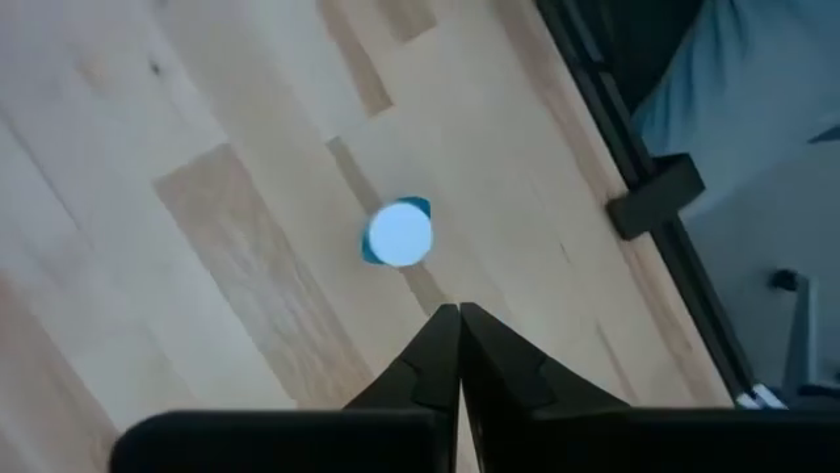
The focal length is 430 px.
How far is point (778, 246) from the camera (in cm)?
115.0
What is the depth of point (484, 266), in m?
0.248
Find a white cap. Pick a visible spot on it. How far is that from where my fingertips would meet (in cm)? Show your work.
Where the fingertips would meet: at (462, 315), depth ≈ 11.0 cm
White cap: at (397, 234), depth ≈ 15.1 cm
Forward = object depth - fingertip depth = 15.1 - 11.0 = 4.1 cm
Right of the fingertips ≈ -1.9 cm
Down from the fingertips ≈ -2.1 cm
Total distance = sqrt(forward^2 + right^2 + down^2) = sqrt(4.1^2 + (-1.9)^2 + (-2.1)^2) = 5.0 cm
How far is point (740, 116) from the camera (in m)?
0.487
